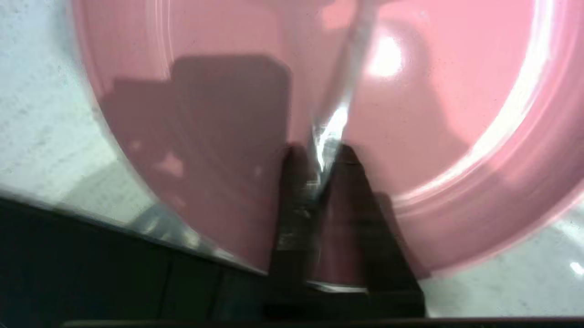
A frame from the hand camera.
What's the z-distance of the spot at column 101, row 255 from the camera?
Roughly 14.2 cm from the viewpoint.
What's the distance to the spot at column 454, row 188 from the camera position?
I'd estimate 13.0 cm.
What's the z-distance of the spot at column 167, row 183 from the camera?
That's 11.9 cm.
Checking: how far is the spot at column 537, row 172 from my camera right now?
Around 11.9 cm.
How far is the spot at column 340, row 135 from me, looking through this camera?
That's 12.6 cm.
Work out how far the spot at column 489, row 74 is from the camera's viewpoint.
Estimated at 11.6 cm.
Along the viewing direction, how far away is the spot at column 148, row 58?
It's about 11.2 cm away.
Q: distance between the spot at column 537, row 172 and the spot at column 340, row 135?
Best guess: 8.1 cm.
